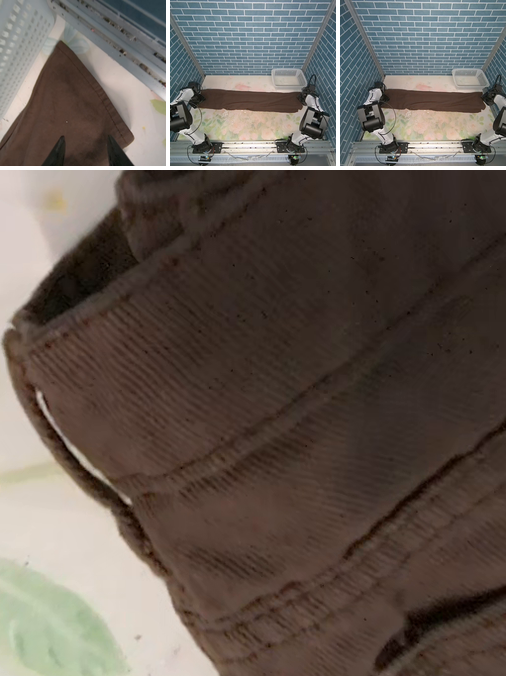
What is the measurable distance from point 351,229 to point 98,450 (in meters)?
0.070

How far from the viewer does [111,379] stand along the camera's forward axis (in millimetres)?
140

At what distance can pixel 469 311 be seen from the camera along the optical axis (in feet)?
0.474

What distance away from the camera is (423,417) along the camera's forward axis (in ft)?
0.488

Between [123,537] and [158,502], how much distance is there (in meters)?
0.025

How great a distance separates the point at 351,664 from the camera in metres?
0.168

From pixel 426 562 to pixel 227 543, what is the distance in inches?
1.69

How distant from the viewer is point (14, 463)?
0.165 meters

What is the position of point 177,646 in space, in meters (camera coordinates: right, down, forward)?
(-0.022, 0.054, 0.185)

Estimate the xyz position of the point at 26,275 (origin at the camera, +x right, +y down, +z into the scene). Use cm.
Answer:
(-5.5, -3.3, 15.0)

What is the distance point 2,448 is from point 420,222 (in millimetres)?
110

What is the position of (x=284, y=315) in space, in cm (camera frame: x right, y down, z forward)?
(0.6, -2.1, 14.0)

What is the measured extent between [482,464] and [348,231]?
5.3cm

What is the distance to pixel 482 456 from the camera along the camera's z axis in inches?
5.98

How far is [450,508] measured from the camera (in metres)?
0.155

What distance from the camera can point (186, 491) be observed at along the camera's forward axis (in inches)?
5.89

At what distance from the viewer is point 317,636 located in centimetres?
16.4

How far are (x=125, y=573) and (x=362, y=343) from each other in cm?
8.4
